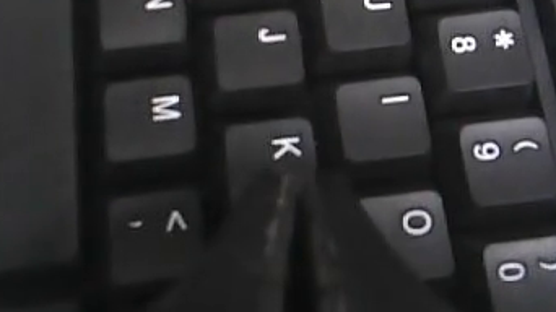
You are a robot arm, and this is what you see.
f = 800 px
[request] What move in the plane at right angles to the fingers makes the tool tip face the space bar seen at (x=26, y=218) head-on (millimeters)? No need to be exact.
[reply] About 42 mm to the left and 5 mm up.
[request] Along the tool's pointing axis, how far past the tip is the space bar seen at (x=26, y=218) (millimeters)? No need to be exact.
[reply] 8 mm from the fingertips.
